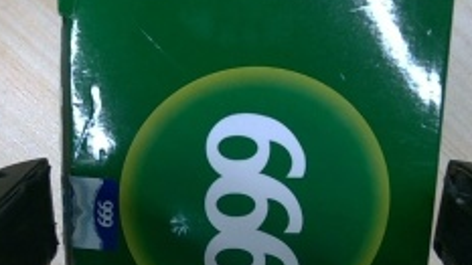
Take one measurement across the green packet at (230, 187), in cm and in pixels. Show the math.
True size: about 6.9 cm
Opposite edges: (62, 185), (433, 190)
Apparent size = sqrt((433 - 62)^2 + (190 - 185)^2) = 371 px
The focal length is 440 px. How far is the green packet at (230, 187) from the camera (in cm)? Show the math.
Depth = focal length * true size / apparent size = 440 * 6.9 / 371 = 8.2 cm
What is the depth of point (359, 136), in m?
0.085
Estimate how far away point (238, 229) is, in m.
0.088
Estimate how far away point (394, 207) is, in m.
0.086
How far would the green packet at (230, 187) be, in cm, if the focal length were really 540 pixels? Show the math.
Depth = focal length * true size / apparent size = 540 * 6.9 / 371 = 10.0 cm
